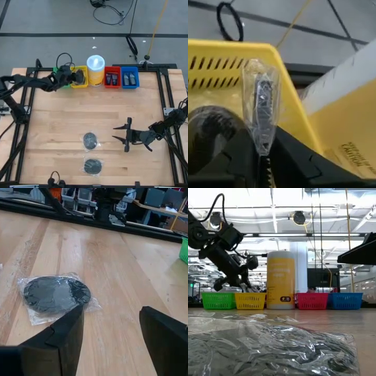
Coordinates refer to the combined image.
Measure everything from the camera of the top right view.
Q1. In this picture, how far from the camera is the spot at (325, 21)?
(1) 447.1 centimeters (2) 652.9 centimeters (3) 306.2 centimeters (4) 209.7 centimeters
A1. 4

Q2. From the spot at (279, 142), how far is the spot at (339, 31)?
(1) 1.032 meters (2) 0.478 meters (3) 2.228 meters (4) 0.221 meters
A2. 3

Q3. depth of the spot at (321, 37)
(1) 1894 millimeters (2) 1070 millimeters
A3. 1

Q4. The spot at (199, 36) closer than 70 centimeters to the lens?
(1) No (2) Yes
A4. 1

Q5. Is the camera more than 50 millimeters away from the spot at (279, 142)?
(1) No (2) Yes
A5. 2

